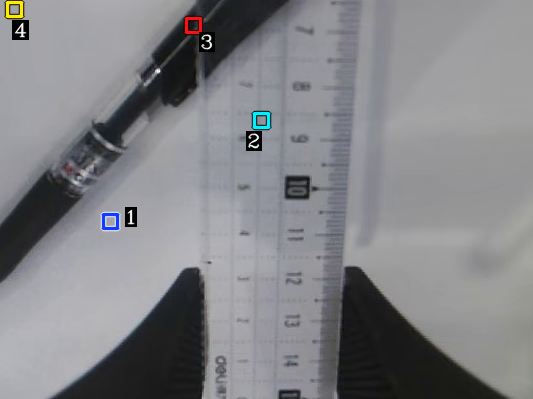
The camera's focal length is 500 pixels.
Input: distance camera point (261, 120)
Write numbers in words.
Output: Four inches.
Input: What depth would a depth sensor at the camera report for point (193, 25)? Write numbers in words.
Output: Five inches.
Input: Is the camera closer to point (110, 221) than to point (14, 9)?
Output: No.
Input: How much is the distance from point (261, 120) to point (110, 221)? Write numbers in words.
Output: Three inches.
